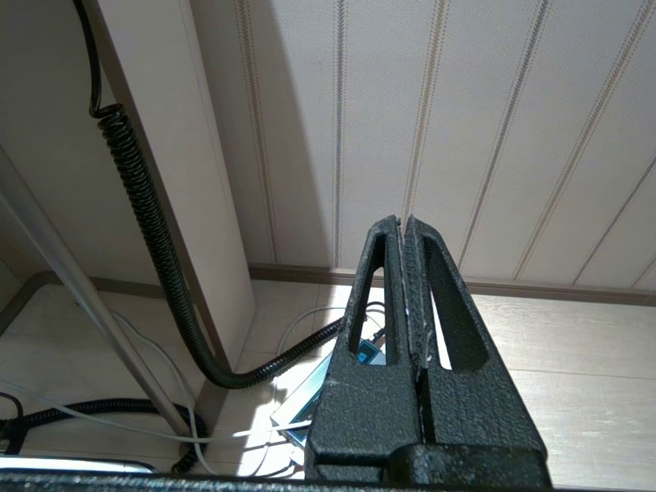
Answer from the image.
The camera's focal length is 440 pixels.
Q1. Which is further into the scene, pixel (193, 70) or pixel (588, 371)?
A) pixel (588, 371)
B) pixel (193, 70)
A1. A

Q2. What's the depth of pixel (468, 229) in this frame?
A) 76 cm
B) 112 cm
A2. A

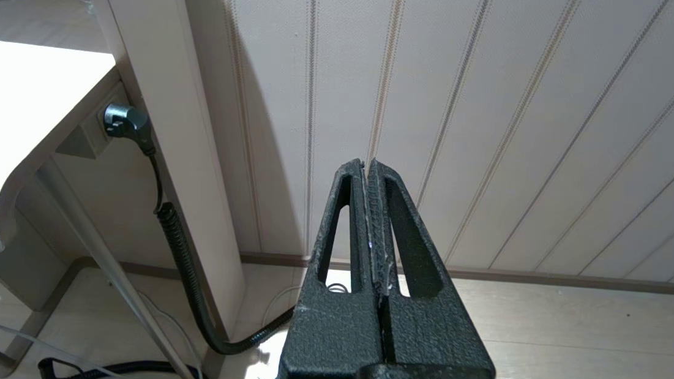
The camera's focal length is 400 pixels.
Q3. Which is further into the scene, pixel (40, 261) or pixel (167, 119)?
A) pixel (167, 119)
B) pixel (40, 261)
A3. B

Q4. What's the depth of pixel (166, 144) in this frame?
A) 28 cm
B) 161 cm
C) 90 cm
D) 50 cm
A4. D

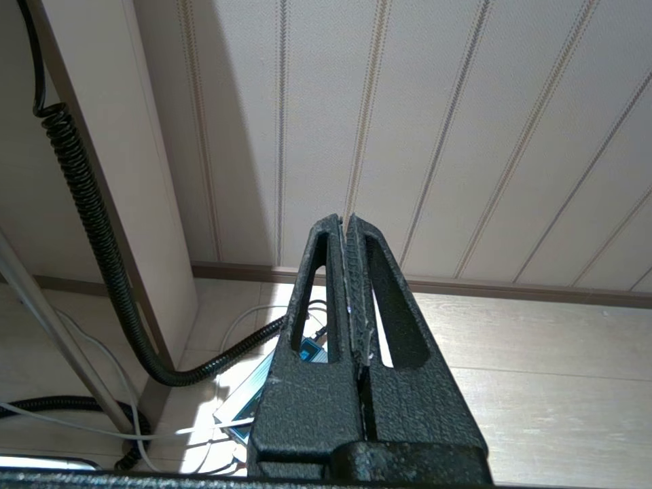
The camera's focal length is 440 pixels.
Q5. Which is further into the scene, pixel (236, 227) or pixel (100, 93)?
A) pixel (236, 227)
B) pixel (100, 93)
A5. A

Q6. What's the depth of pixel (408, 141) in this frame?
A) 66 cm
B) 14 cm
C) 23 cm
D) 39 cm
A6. A

